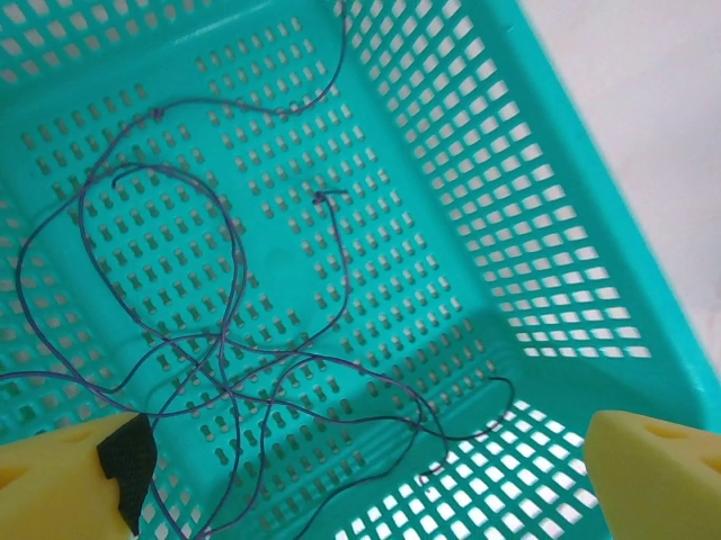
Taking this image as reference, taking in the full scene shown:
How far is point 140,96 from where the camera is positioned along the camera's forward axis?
240 mm

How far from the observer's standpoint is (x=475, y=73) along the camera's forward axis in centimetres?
20.1

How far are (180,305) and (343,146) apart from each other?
0.424 feet

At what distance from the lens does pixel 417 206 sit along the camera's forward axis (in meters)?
0.269

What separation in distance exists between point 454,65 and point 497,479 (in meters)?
0.205

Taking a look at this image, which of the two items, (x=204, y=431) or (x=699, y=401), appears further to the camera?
(x=204, y=431)

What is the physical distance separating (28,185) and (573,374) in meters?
0.304

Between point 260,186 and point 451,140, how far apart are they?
108mm

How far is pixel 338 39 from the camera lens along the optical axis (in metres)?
0.259

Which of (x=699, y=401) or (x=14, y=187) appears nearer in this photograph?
(x=699, y=401)

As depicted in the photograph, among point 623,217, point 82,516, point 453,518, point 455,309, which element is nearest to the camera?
point 82,516

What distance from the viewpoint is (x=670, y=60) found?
0.316 m

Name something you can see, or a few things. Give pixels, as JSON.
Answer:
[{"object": "dark cables", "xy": [340, 253]}]

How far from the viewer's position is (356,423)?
0.847 feet

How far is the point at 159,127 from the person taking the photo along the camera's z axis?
24.2 centimetres

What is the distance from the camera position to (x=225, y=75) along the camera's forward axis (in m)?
0.250

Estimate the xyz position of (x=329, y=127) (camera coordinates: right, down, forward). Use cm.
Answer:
(-1.9, -8.4, 26.1)

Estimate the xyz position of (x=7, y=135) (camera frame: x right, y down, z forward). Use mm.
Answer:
(-180, -68, 223)
